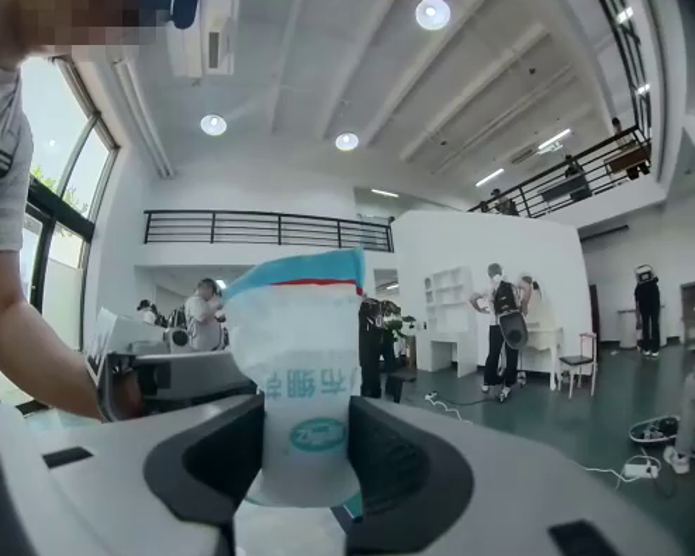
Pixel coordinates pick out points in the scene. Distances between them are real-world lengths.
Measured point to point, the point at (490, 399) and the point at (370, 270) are 3683 millimetres apart.
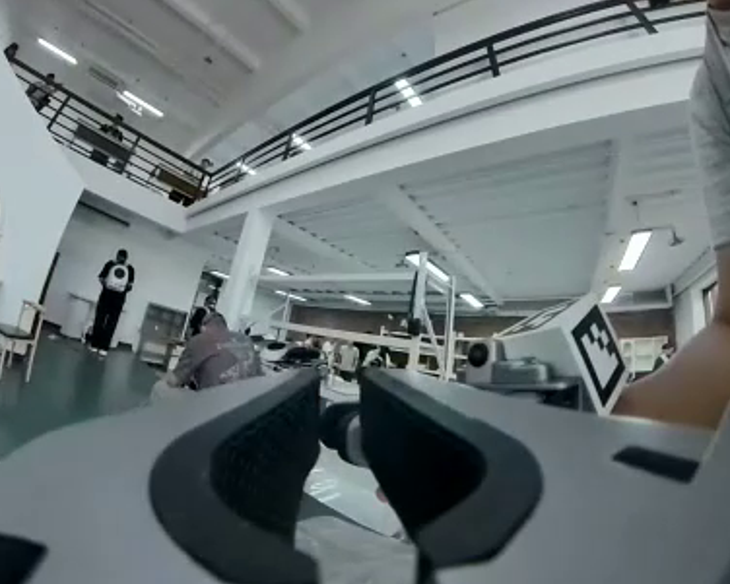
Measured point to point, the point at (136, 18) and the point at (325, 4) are 3896 millimetres apart.
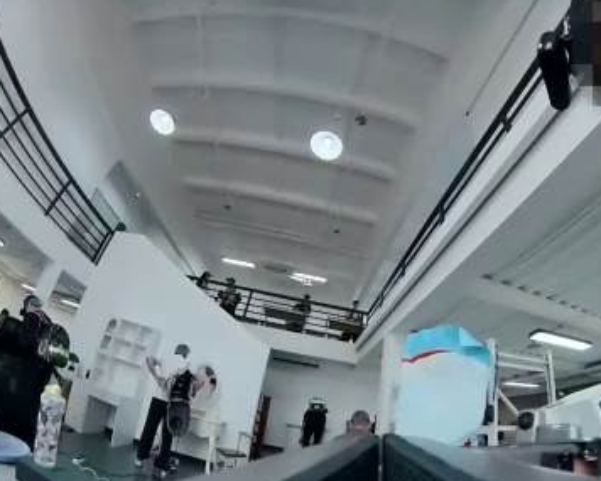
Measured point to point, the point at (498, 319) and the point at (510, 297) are 1052 millimetres apart.
